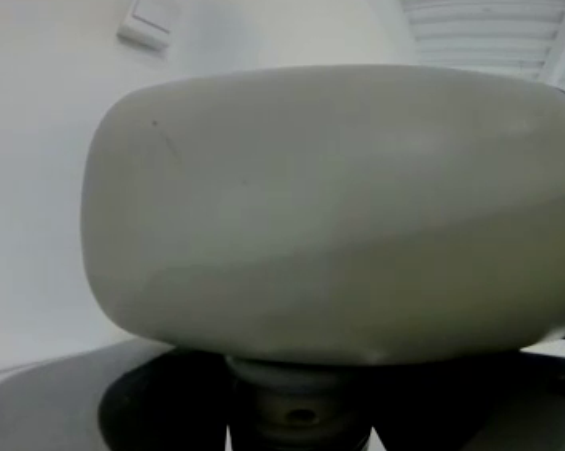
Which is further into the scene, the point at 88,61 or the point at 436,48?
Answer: The point at 436,48.
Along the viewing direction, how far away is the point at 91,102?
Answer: Around 29.0 cm.
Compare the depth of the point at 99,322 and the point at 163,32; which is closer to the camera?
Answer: The point at 163,32.
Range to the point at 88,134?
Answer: Around 30.1 cm.
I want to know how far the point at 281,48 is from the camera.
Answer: Around 55.7 cm.
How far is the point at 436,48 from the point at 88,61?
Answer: Around 280.2 cm.
